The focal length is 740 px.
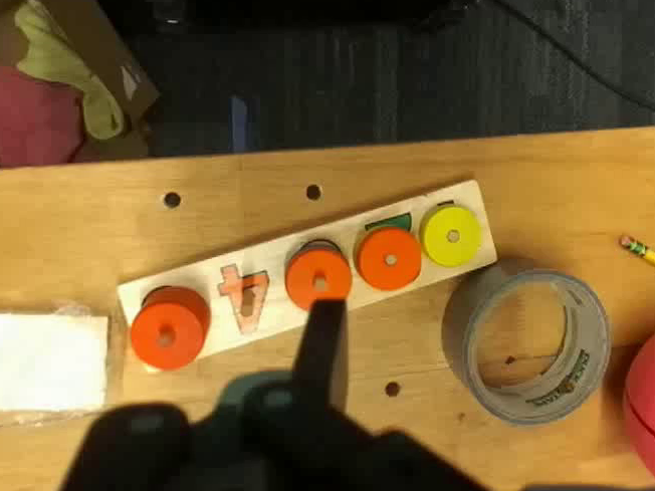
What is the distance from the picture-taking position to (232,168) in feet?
1.411

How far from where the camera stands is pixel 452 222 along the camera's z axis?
42.3cm

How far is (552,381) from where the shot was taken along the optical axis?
1.476ft

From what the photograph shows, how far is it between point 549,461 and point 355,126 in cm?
93.6

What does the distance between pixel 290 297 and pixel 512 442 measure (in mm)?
183

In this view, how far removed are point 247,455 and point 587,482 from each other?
433 millimetres

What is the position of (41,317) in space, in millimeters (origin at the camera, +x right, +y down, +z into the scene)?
(-149, 38, 409)

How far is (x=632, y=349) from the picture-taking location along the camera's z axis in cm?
47.3

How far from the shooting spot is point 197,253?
43.5 centimetres

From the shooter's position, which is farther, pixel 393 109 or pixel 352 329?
pixel 393 109

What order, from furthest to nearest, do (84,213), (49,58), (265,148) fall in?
(265,148) → (49,58) → (84,213)

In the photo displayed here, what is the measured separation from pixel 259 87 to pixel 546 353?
3.103 feet

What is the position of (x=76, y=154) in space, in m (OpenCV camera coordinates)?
(-0.404, -0.150, 1.250)

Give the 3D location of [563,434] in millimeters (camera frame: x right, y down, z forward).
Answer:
(155, 125, 476)

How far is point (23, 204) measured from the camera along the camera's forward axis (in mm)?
423

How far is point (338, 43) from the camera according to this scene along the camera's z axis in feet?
4.300

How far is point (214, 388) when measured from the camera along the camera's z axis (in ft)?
1.467

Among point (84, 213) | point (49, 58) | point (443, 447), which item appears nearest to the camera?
point (84, 213)

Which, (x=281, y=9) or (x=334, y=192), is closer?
(x=334, y=192)

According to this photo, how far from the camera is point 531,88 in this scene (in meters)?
1.366

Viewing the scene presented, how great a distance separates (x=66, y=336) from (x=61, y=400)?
0.035 m

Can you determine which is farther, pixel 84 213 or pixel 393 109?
pixel 393 109

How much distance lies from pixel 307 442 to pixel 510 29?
4.454 ft
